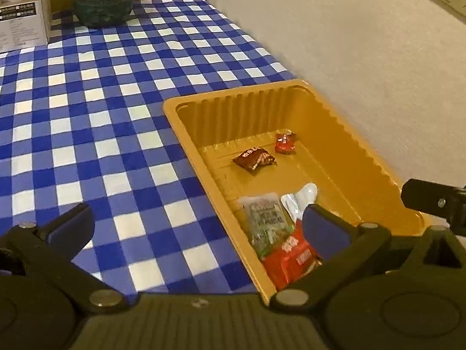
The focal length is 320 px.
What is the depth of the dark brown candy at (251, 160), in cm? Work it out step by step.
Actual size ≈ 4.1 cm
Edge pixels: (239, 166), (269, 153)
Apparent size = sqrt((269 - 239)^2 + (166 - 153)^2) = 33 px
Distance from the camera = focal length * actual size / apparent size = 320 * 4.1 / 33 = 39.8 cm
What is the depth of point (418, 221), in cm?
27.8
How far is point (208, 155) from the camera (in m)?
0.399
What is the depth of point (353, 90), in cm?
45.3
